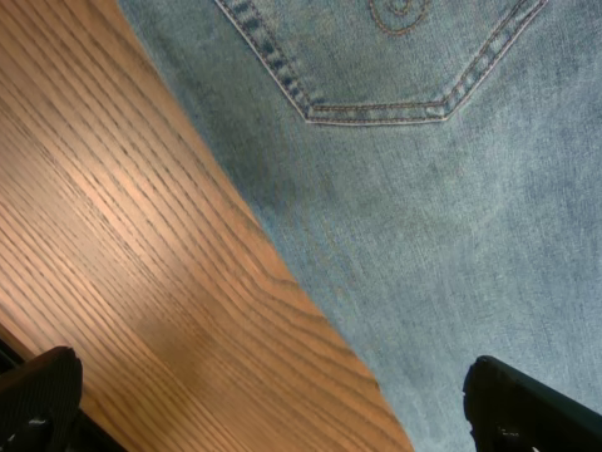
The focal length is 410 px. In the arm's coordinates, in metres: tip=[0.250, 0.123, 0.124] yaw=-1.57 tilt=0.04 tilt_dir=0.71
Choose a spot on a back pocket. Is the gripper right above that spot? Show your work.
Back pocket: at (376, 62)
Spot straight below the gripper: (282, 187)
Gap right in the picture: about 0.042 m
Gap up in the picture: about 0.063 m
Picture right, in the arm's axes = (cos(yaw), sin(yaw)) = (cos(-1.57), sin(-1.57)) = (0.001, -1.000)
Picture up, in the arm's axes = (-sin(yaw), cos(yaw)) = (1.000, 0.001)
Move = gap right * picture right + gap up * picture up = 0.042 * (0.001, -1.000) + 0.063 * (1.000, 0.001) = (0.063, -0.042) m
New position = tip + move = (0.250, 0.123) + (0.063, -0.042) = (0.313, 0.081) m
Length of the move = sqrt(0.063^2 + (-0.042)^2) = 0.076 m
Lined up (within 0.02 m)? 0.076 >= 0.02, so no
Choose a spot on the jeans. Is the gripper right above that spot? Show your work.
Jeans: at (440, 133)
Spot straight below the gripper: (282, 187)
Gap right in the picture: about 0.078 m
Gap up in the picture: about 0.030 m
Picture right, in the arm's axes = (cos(yaw), sin(yaw)) = (cos(-1.57), sin(-1.57)) = (0.001, -1.000)
Picture up, in the arm's axes = (-sin(yaw), cos(yaw)) = (1.000, 0.001)
Move = gap right * picture right + gap up * picture up = 0.078 * (0.001, -1.000) + 0.030 * (1.000, 0.001) = (0.030, -0.078) m
New position = tip + move = (0.250, 0.123) + (0.030, -0.078) = (0.280, 0.045) m
Length of the move = sqrt(0.030^2 + (-0.078)^2) = 0.084 m
Lined up (within 0.02 m)? 0.084 >= 0.02, so no
